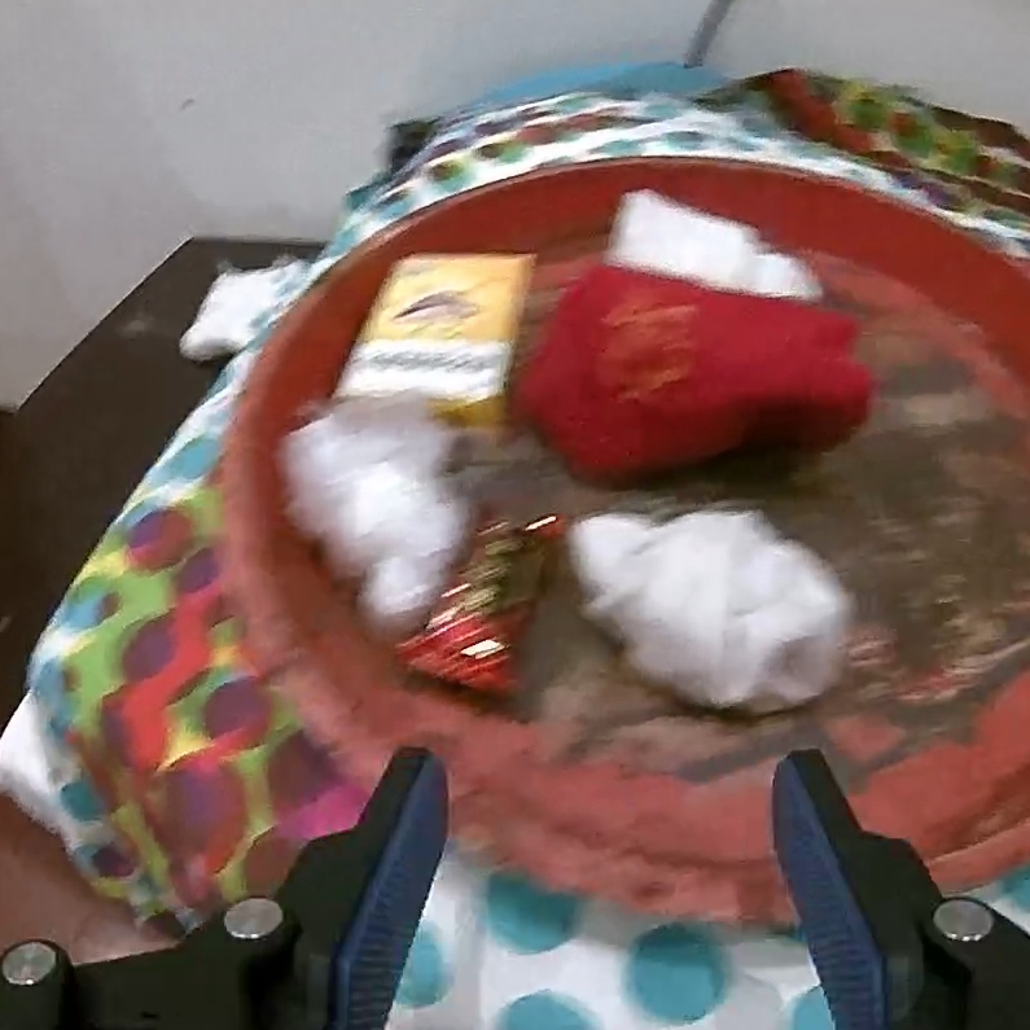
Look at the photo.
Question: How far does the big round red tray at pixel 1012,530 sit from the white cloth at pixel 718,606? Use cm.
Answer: 12.9 cm

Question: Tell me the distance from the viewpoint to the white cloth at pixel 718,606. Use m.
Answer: 0.191 m

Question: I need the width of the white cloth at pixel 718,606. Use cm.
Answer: 6.8 cm

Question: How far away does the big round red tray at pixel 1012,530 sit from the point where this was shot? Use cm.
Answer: 25.0 cm

